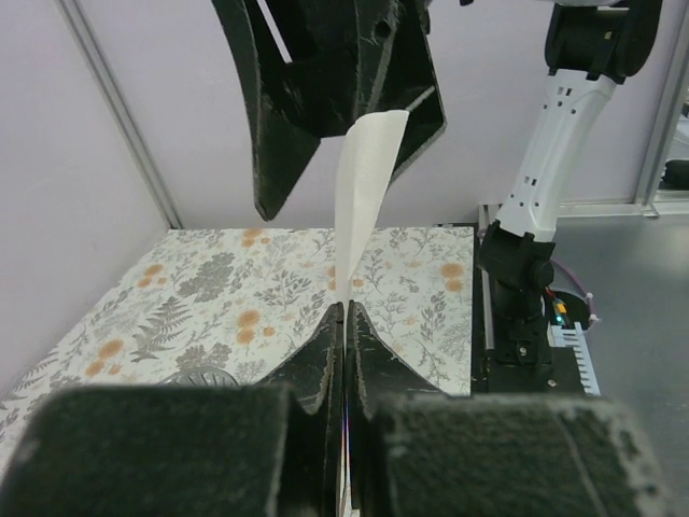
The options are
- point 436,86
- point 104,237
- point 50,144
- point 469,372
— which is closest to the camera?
point 436,86

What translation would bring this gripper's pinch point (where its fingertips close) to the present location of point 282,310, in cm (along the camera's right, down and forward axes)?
(-11.4, 6.6, 56.5)

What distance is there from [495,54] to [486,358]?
0.496 meters

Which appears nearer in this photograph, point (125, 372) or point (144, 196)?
point (125, 372)

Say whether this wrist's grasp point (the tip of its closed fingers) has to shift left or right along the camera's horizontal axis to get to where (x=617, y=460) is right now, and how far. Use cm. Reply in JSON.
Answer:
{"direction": "right", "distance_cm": 2.2}

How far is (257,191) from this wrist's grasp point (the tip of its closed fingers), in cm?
10.2

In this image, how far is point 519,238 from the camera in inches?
20.59

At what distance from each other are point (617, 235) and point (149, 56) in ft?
3.043

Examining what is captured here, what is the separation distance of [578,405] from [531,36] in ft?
2.584

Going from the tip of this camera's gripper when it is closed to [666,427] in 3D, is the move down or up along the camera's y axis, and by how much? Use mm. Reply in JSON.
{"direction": "down", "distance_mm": 164}

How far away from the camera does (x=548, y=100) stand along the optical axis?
0.477m

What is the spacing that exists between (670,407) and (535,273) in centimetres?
20.7

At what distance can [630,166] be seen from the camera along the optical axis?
29.74 inches

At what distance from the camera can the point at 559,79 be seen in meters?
0.462

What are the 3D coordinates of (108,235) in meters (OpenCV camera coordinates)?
(-0.501, -0.050, 0.864)

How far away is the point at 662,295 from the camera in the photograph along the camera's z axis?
1.981ft

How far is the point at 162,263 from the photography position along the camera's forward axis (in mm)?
898

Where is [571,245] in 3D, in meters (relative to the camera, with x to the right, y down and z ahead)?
(0.380, -0.025, 0.725)

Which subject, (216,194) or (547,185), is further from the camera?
(216,194)

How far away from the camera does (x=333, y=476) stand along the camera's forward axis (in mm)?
70

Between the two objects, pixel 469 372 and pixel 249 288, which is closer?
pixel 469 372

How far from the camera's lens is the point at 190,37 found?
0.774m

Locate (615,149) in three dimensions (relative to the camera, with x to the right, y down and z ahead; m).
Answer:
(0.469, -0.196, 0.742)

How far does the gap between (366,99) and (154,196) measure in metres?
0.933

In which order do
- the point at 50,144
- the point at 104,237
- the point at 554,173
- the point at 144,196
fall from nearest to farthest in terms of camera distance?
the point at 554,173 → the point at 50,144 → the point at 104,237 → the point at 144,196

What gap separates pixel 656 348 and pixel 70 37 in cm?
108.2

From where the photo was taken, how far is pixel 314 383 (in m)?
0.080
